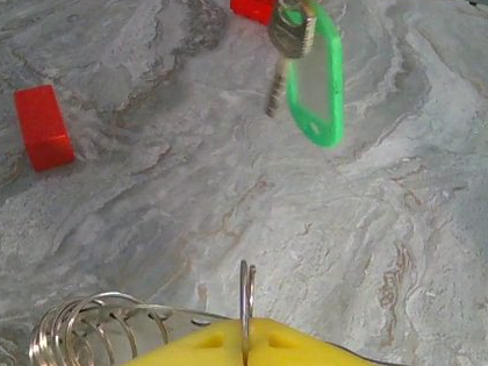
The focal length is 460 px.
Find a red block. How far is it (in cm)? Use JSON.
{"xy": [40, 116], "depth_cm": 33.3}
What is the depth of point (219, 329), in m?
0.084
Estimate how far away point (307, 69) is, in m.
0.112
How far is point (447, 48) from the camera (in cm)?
48.1
